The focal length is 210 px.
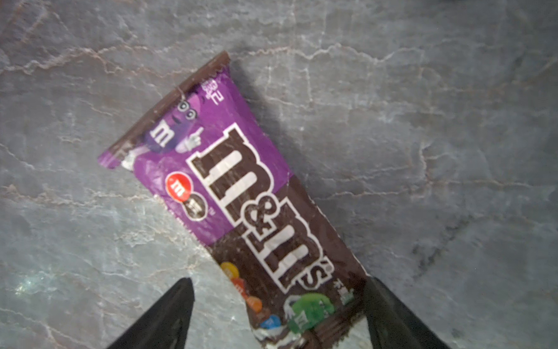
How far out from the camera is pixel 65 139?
0.116 meters

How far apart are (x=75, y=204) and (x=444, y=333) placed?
0.664 feet

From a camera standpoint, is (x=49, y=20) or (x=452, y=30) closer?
(x=452, y=30)

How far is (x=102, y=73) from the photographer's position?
104 millimetres

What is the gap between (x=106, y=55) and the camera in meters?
0.102

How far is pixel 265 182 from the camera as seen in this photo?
8.4cm

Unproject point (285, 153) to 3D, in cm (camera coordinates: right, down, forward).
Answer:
(0.3, -0.9, 9.7)

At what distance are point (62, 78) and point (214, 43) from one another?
0.086 metres

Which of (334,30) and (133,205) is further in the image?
(133,205)

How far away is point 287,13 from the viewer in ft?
0.282

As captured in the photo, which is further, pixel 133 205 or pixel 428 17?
pixel 133 205

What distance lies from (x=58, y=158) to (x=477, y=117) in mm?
204

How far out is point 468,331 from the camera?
99mm

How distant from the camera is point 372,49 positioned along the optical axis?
0.084 metres

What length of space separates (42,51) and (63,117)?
32mm

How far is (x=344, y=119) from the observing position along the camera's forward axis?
90 millimetres

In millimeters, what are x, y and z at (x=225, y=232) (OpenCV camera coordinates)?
(-21, 21, 86)

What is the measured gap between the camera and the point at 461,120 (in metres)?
0.083

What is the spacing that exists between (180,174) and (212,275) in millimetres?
60

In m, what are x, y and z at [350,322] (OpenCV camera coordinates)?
(0.030, 0.058, 0.092)

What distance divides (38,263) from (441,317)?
23.1 centimetres
